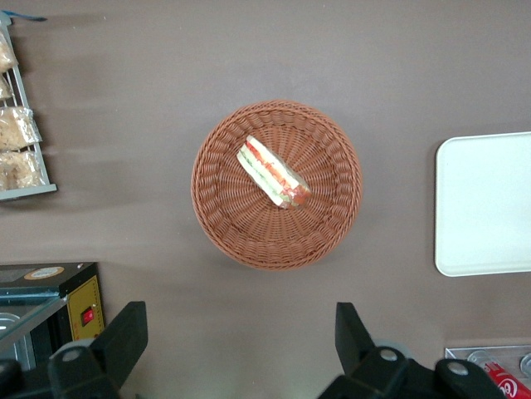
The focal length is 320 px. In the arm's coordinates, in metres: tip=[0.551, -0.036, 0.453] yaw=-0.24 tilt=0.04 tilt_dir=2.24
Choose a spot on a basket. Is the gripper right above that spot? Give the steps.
Basket: pixel (262, 236)
Where the gripper would land: (267, 198)
Gap right in the image ≈ -0.010 m
Gap up in the image ≈ -0.072 m
Image right, in the arm's axes = (cos(yaw), sin(yaw)) = (cos(-0.24), sin(-0.24)) = (0.971, -0.238)
Image up, in the arm's axes = (-sin(yaw), cos(yaw)) = (0.238, 0.971)
Move = gap right * image right + gap up * image up = -0.010 * (0.971, -0.238) + (-0.072) * (0.238, 0.971) = (-0.027, -0.068) m
Target = tip + move = (0.551, -0.036) + (-0.027, -0.068) = (0.524, -0.104) m
Length of the move = sqrt((-0.027)^2 + (-0.068)^2) = 0.073 m
Lined up (within 0.02 m)? 0.073 >= 0.02, so no
